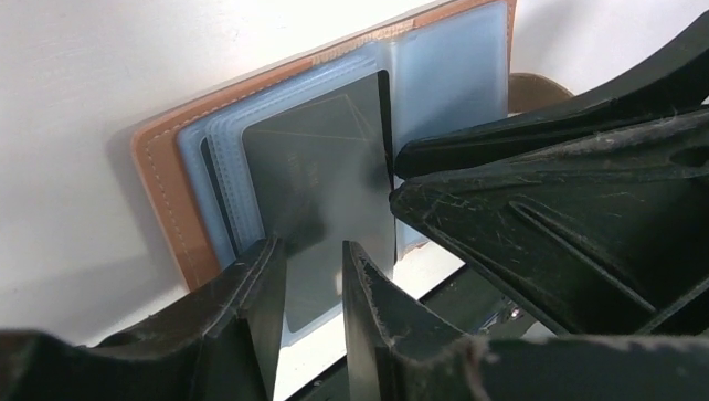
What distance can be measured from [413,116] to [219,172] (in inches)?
3.02

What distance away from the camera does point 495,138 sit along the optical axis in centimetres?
17.2

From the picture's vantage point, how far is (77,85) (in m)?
0.105

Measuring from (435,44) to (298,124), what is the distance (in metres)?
0.060

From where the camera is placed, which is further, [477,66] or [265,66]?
[477,66]

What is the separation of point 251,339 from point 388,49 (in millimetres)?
106

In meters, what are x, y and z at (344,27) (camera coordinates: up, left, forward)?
(0.054, 0.004, 0.150)

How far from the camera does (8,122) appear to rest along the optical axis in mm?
99

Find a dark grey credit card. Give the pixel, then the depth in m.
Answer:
[320,172], 0.156 m

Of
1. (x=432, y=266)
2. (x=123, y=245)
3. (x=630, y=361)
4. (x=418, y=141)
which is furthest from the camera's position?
(x=432, y=266)

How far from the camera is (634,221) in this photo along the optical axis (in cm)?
14.0

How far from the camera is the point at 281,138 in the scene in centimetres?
14.0

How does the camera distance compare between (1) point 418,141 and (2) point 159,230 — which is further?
(1) point 418,141

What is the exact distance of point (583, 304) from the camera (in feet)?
0.507

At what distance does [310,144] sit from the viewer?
0.148 m

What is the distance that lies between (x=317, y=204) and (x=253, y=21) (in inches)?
2.43

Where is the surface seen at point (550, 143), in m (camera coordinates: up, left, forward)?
(0.020, -0.068, 0.170)

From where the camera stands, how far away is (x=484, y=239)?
0.512ft
